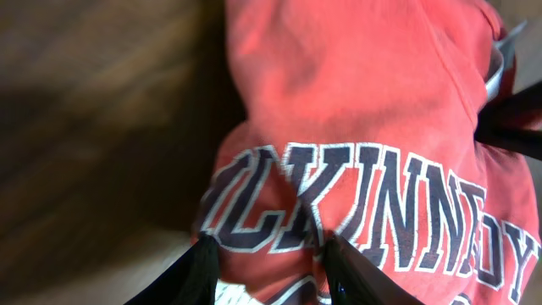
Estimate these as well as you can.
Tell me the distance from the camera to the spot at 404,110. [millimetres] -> 119 millimetres
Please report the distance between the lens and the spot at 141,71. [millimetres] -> 135 millimetres
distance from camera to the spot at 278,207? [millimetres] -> 91 millimetres
